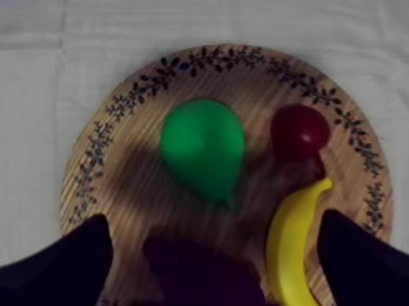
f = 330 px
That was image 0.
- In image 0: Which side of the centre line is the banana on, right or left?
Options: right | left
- right
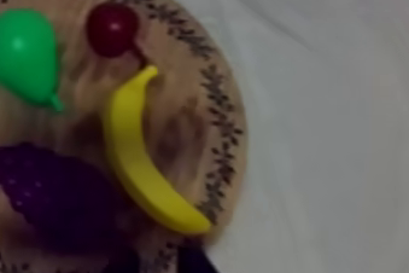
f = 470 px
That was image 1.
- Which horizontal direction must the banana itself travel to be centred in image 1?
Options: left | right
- right
